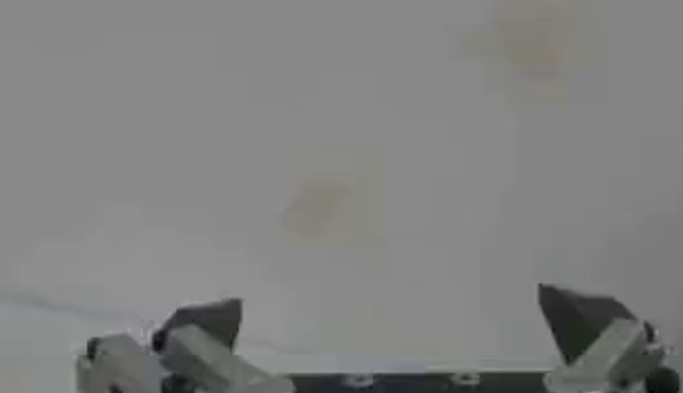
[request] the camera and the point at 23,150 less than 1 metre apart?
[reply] Yes
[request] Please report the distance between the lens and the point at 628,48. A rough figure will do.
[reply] 0.61 metres
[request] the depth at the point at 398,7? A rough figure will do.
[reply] 0.61 metres
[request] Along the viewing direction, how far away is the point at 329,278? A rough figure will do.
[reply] 0.66 metres
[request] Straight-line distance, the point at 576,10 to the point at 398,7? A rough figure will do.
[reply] 0.15 metres
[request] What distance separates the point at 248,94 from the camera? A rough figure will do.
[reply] 0.63 metres
